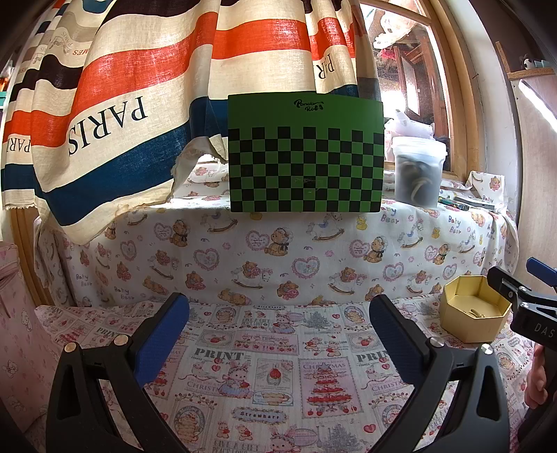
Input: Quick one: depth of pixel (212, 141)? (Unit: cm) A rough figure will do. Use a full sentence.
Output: Measured from the camera, pixel (212, 141) is 23 cm away.
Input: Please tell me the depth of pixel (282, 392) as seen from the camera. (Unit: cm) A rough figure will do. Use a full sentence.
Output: The z-distance from the camera to pixel (282, 392) is 15 cm.
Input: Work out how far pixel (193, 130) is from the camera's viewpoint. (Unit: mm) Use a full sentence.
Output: Measured from the camera, pixel (193, 130) is 216 mm away.
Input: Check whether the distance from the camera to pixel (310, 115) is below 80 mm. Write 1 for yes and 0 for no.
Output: 0
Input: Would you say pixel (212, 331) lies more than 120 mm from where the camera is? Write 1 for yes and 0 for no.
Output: 1
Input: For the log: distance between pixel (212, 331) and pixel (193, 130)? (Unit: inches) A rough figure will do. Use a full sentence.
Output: The direct distance between pixel (212, 331) and pixel (193, 130) works out to 9 in.
